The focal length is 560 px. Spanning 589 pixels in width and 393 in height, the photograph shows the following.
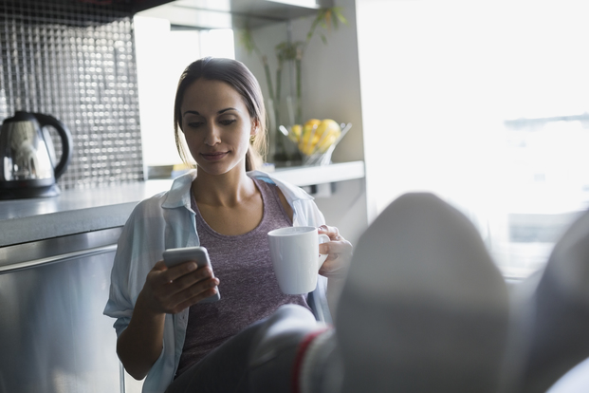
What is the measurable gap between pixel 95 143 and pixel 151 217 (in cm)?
99

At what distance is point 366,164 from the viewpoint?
2109mm

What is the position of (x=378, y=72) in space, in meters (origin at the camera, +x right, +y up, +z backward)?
(0.33, 0.48, -2.16)

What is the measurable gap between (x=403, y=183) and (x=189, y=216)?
1.35 meters

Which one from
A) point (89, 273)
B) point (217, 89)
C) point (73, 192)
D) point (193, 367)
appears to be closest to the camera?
point (193, 367)

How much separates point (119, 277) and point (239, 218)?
242mm

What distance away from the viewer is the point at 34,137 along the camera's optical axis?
1485 mm

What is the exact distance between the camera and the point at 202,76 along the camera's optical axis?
1.03 metres

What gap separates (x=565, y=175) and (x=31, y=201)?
162 centimetres

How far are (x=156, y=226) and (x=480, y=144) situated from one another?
141cm

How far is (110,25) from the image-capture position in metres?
1.91

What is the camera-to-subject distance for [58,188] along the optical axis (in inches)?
63.8

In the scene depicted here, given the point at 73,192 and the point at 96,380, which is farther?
the point at 73,192

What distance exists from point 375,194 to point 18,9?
135 centimetres

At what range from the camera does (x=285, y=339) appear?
0.52 metres

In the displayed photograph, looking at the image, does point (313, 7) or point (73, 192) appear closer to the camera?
point (73, 192)

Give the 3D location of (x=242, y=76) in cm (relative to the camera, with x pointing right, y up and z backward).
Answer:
(-10, 23, -107)

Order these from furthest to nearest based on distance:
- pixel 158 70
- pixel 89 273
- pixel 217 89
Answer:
pixel 158 70, pixel 89 273, pixel 217 89

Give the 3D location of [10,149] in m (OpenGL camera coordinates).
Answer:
(-0.75, 0.12, -1.48)

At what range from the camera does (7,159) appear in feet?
4.89

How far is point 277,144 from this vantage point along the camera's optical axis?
2.37 metres

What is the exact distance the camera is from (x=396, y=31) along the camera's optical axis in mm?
2141

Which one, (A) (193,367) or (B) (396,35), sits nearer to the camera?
(A) (193,367)
